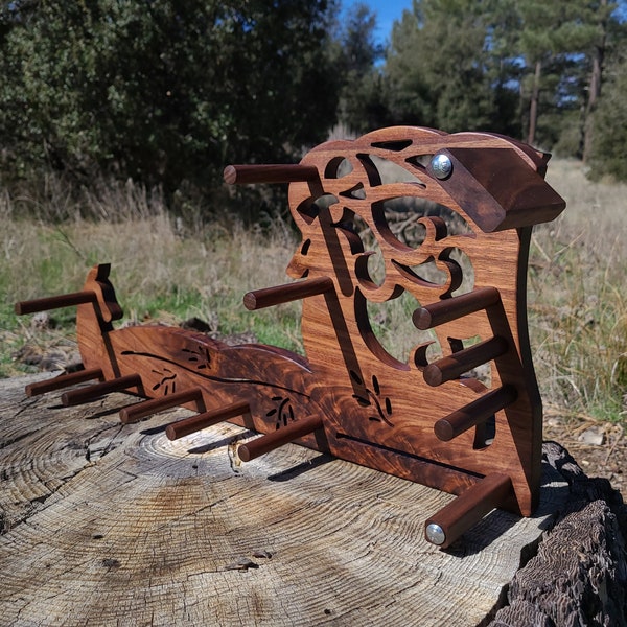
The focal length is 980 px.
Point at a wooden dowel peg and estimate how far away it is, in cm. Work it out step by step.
Location: (269, 173)
Endpoints: (223, 175), (317, 172)
Span in the image = √((317 - 223)² + (175 - 172)²) = 94 px
Real span ≈ 9.4 cm
Distance = focal length × real span / span in the image = 980 × 9.4 / 94 = 98.0 cm
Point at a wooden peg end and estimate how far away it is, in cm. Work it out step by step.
Location: (286, 293)
Endpoints: (244, 303), (332, 282)
Span in the image = √((332 - 244)² + (303 - 282)²) = 90 px
Real span ≈ 9.1 cm
Distance = focal length × real span / span in the image = 980 × 9.1 / 90 = 99.1 cm
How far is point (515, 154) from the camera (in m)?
0.87
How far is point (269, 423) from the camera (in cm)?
112.3
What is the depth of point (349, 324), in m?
1.03
